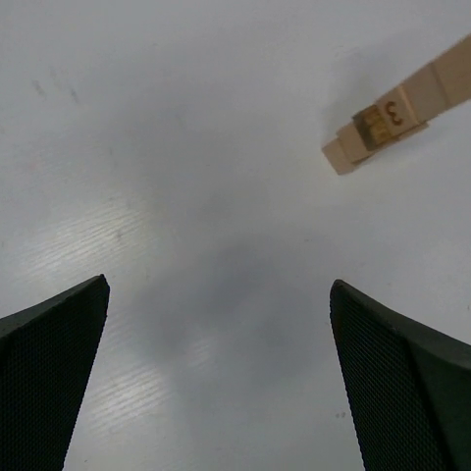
[request] I want to know how far the plain wooden cube at <424, 90> is from the camera. A rough figure will do.
[reply] about 25 centimetres
[request] From end to end, how long is the plain wooden cube at <424, 90>? A rough figure will do.
[reply] about 3 centimetres
